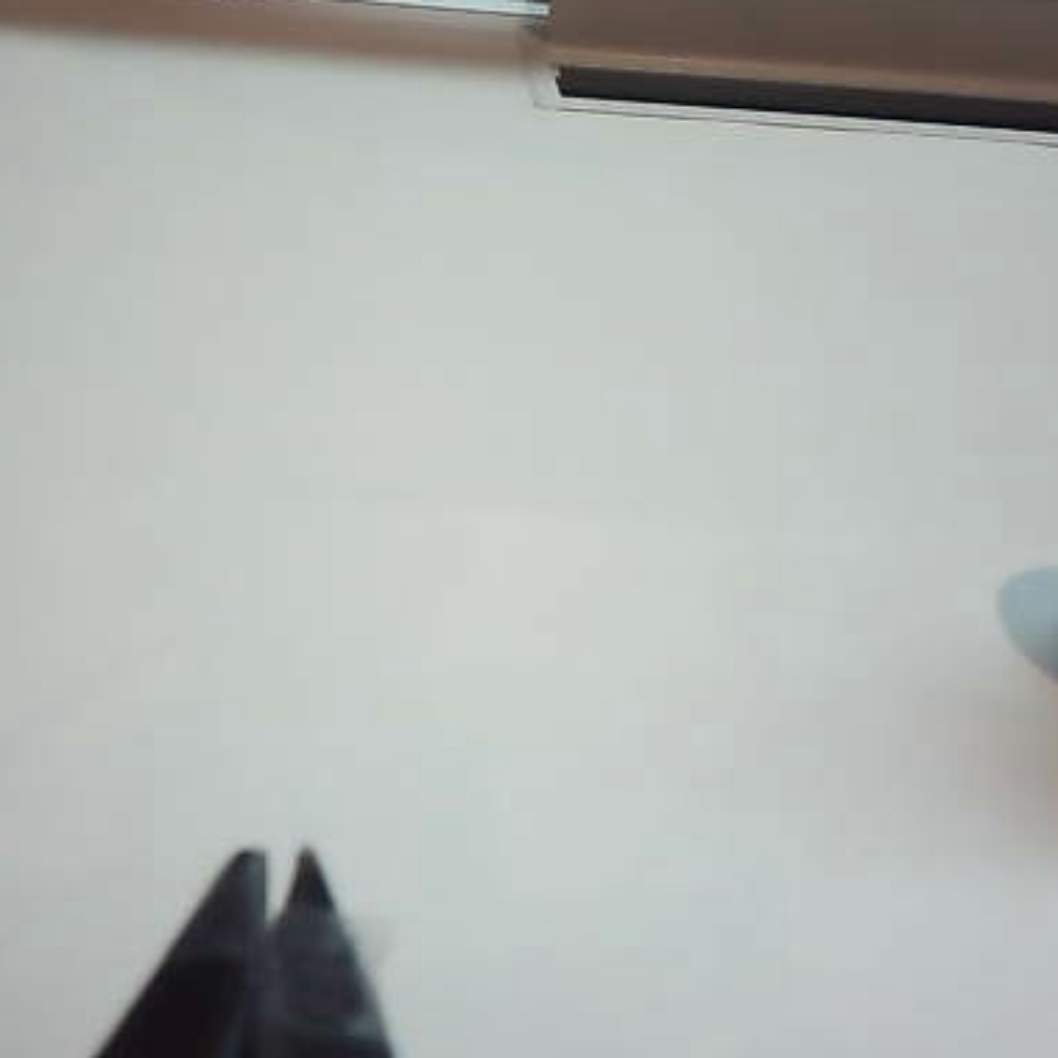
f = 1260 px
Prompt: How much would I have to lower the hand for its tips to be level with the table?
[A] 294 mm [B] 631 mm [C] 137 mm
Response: C

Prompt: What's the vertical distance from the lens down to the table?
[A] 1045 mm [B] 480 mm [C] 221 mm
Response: C

